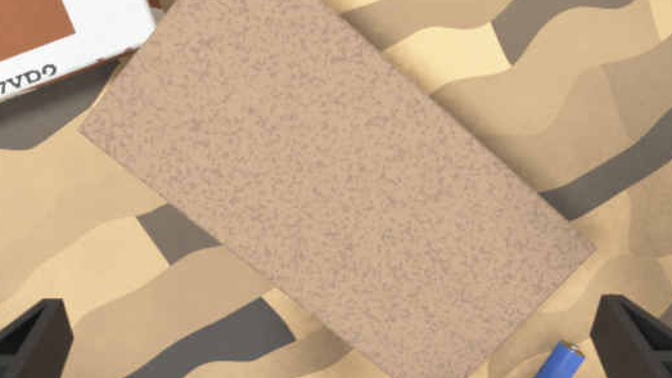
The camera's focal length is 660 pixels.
Prompt: Tell me the distance from the camera to the box @ <334, 178>. Measure in m.
Response: It's 0.178 m away.

Prompt: Tell me the distance from the camera to the point at <44, 133>. Measure in m.
Response: It's 0.221 m away.

Prompt: Tell me the distance from the camera to the point at <177, 278>. Measure in m.
Response: It's 0.235 m away.

Prompt: Tell me the distance from the camera to the point at <243, 19>. Measure in m.
Response: It's 0.168 m away.

